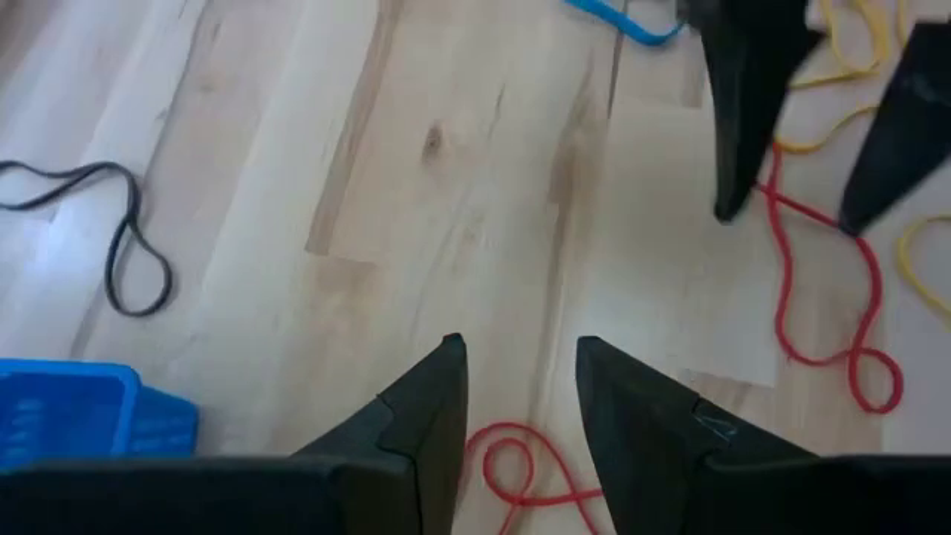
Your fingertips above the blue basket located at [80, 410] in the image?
yes

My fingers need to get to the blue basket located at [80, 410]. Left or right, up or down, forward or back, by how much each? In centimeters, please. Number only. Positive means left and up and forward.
(+18.7, -7.5, +8.0)

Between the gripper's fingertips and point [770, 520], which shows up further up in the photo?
the gripper's fingertips

